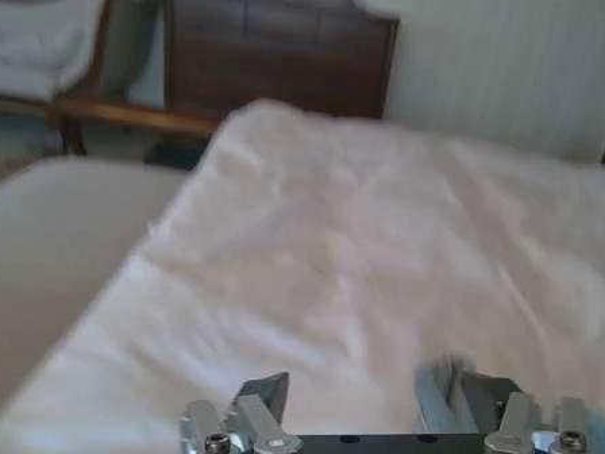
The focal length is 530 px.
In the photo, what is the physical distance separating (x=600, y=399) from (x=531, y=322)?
0.109m

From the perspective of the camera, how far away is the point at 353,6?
2.845 m

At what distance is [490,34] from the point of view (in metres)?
3.186

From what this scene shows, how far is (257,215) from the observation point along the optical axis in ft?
2.495

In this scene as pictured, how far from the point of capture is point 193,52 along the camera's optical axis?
9.238 feet

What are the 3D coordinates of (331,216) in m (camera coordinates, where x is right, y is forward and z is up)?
(0.045, 0.816, 0.014)

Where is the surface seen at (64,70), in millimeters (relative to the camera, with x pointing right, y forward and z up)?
(-1118, 2667, 731)

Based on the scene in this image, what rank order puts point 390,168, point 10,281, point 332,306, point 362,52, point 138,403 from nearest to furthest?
point 138,403 < point 332,306 < point 10,281 < point 390,168 < point 362,52

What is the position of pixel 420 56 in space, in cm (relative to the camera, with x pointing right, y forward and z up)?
(71.8, 324.8, 103.1)

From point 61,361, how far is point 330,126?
99.6cm

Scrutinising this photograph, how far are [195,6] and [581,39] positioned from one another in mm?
2256

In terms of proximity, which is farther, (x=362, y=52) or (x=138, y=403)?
(x=362, y=52)

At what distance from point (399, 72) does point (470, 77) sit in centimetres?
44.8

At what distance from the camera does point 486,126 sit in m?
3.392

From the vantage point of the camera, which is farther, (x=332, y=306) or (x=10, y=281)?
(x=10, y=281)

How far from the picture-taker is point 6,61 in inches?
105.31

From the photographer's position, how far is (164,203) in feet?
4.012

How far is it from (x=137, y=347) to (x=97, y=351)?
30mm

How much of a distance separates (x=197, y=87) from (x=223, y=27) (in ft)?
1.065

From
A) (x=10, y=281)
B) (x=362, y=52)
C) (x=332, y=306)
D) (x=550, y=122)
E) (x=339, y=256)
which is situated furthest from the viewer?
(x=550, y=122)

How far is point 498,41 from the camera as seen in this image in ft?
10.485

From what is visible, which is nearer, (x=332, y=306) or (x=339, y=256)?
(x=332, y=306)

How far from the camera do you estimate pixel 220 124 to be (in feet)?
4.810
